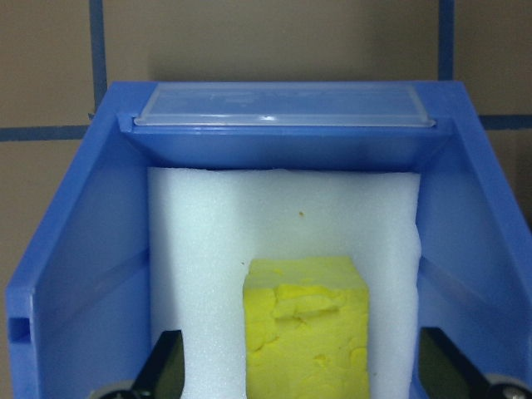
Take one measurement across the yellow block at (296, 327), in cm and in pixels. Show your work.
Real size ≈ 5.8 cm
Edge pixels: (245, 327), (367, 327)
Size in pixels = 367 - 245 = 122 px
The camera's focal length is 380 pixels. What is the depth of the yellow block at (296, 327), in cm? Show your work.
Depth = focal length * real size / size in pixels = 380 * 5.8 / 122 = 18.1 cm
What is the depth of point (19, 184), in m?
0.283
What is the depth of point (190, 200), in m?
0.243
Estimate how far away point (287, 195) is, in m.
0.239
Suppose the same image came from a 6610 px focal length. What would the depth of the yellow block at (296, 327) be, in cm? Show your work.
Depth = focal length * real size / size in pixels = 6610 * 5.8 / 122 = 314.2 cm
